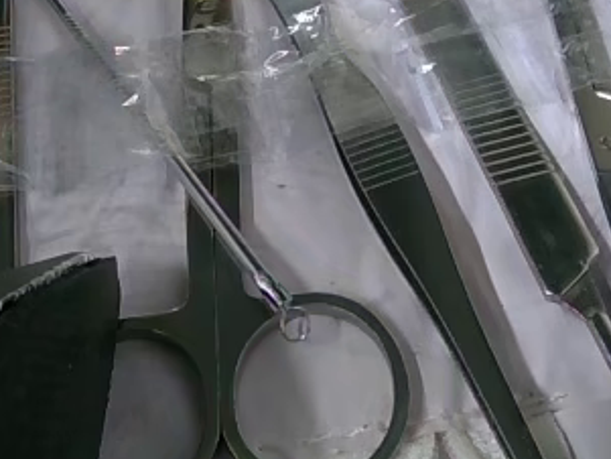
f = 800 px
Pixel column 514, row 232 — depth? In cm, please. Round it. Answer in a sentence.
Its depth is about 11 cm.
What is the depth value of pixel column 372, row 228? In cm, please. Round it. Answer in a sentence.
It's roughly 11 cm from the lens.
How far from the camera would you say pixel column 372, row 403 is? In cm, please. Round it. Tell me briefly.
Around 10 cm.
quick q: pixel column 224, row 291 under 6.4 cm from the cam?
no
